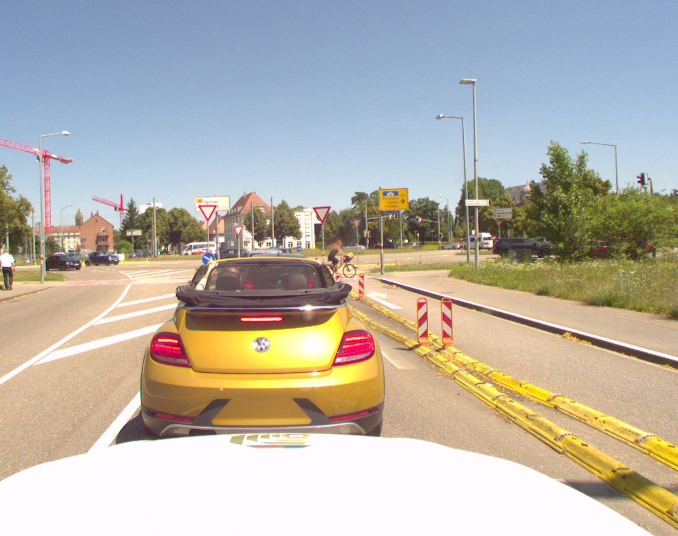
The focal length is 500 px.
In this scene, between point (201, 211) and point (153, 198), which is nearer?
point (201, 211)

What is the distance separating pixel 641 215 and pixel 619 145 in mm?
27627

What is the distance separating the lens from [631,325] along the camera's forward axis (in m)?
9.06

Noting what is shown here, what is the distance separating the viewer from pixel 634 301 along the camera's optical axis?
1117cm

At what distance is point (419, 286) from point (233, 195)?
11.9 m

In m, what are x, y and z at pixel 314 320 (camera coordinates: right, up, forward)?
(-0.21, -0.36, 3.61)

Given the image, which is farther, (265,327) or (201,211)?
(201,211)

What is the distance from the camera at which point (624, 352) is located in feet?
25.2

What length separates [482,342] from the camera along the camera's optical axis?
826 cm

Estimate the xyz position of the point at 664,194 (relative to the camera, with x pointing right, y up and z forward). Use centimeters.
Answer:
(1492, 348, 2595)

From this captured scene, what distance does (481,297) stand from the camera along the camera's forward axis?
45.8ft

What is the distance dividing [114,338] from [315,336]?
623cm

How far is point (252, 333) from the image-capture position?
339cm

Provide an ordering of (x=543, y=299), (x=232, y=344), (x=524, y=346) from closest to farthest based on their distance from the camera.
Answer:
1. (x=232, y=344)
2. (x=524, y=346)
3. (x=543, y=299)

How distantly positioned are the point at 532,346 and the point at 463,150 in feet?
91.1

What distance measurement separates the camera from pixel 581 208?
25.1 m

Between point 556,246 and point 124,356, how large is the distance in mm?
22605

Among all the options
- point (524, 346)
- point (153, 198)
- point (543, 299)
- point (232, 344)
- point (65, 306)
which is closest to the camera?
point (232, 344)

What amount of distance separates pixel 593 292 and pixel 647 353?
4.83 m

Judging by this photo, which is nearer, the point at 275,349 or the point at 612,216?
the point at 275,349

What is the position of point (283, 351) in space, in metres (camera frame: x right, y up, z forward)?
(-0.40, -0.55, 3.36)

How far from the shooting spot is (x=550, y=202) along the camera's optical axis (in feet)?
85.7

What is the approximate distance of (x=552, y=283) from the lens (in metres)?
13.9
